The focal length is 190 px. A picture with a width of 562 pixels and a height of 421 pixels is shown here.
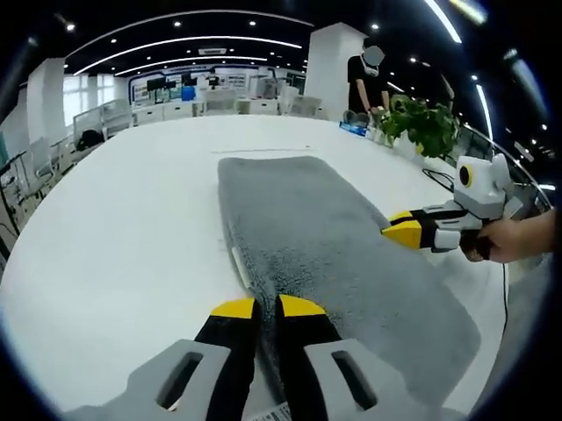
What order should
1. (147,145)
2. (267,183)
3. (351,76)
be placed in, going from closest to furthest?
1. (267,183)
2. (147,145)
3. (351,76)

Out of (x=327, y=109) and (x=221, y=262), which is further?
(x=327, y=109)

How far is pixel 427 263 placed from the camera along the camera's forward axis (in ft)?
0.477

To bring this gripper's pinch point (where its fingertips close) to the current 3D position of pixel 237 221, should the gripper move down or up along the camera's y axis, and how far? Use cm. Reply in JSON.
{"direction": "up", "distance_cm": 4.3}

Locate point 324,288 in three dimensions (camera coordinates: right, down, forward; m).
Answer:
(0.035, 0.053, 0.122)

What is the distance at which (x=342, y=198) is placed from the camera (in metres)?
0.214

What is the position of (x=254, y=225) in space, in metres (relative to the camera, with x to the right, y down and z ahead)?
(-0.019, 0.011, 0.164)

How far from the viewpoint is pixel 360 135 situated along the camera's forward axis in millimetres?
808

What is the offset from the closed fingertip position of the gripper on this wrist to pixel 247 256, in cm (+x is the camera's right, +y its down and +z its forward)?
(-1.9, -1.8, 1.4)

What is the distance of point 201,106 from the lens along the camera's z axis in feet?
7.145

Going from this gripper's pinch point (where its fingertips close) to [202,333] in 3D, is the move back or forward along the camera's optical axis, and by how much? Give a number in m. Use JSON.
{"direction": "back", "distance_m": 0.061}

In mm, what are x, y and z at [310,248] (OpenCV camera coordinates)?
(28, 29, 148)

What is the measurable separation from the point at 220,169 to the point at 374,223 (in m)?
0.211

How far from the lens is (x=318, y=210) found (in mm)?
192

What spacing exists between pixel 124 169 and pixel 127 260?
26.0cm

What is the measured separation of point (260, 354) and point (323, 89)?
12.445 ft

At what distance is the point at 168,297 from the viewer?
115 mm

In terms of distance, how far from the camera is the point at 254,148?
39.8 cm

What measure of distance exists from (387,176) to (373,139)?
1.621ft

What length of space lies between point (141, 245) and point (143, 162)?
251 millimetres

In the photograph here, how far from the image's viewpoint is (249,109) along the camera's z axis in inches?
91.38

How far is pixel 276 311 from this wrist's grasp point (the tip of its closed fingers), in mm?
25

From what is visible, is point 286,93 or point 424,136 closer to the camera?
point 424,136

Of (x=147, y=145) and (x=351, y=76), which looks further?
(x=351, y=76)

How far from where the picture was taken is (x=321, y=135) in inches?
24.54

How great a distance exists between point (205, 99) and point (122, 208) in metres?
2.645

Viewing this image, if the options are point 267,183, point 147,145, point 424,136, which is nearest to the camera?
point 267,183
